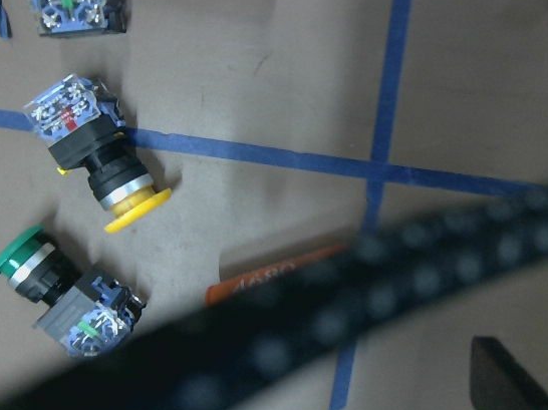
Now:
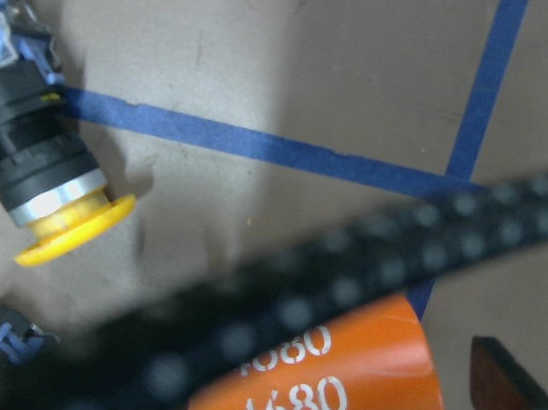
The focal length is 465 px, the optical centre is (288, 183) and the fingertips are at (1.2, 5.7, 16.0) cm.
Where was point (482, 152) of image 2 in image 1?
[392, 143]
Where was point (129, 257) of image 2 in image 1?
[171, 229]
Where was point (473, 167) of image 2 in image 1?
[388, 154]
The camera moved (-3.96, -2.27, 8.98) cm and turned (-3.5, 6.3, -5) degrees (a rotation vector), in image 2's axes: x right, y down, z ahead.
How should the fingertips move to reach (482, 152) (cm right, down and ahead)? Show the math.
In image 1: (392, 143)
Lens distortion: small
With the camera's turn undone = (392, 143) rotated by (3.5, -6.3, 5) degrees = (344, 122)
Disparity in x = 344 - 482 = -138 px
Pixels from centre = 344 - 288 = 56 px
Depth = (focal length · move right - pixels from centre · move ahead) / disparity = (465 · (-3.96) - 56 · 8.98) / (-138) = (-1841.4 - 502.88) / (-138) = -2344.28 / (-138) = 17.0 cm
Right of the camera = (x - centre x) · depth / focal length = (482 - 288) · 17.0 / 465 = 7.1 cm
Down from the camera = (y - centre y) · depth / focal length = (152 - 183) · 17.0 / 465 = -1.1 cm
From the fingertips = (right, down, depth) - fingertips = (7.1, -1.1, 17.0) - (1.2, 5.7, 16.0) = (5.9, -6.8, 1.0) cm
If I closed now, would that point be between the fingertips? no
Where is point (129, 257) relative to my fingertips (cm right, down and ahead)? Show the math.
In image 1: (171, 229)
Lens distortion: small
With the camera's turn undone = (171, 229) rotated by (3.5, -6.3, 5) degrees = (113, 189)
Disparity in y = 189 - 257 = -68 px
Pixels from centre = 189 - 183 = 6 px
Depth = (focal length · move down - pixels from centre · move ahead) / disparity = (465 · (-2.27) - 6 · 8.98) / (-68) = (-1055.55 - 53.88) / (-68) = -1109.43 / (-68) = 16.3 cm
Right of the camera = (x - centre x) · depth / focal length = (129 - 288) · 16.3 / 465 = -5.6 cm
Down from the camera = (y - centre y) · depth / focal length = (257 - 183) · 16.3 / 465 = 2.6 cm
From the fingertips = (right, down, depth) - fingertips = (-5.6, 2.6, 16.3) - (1.2, 5.7, 16.0) = (-6.8, -3.1, 0.3) cm
If I closed now, would that point be between the fingertips? no
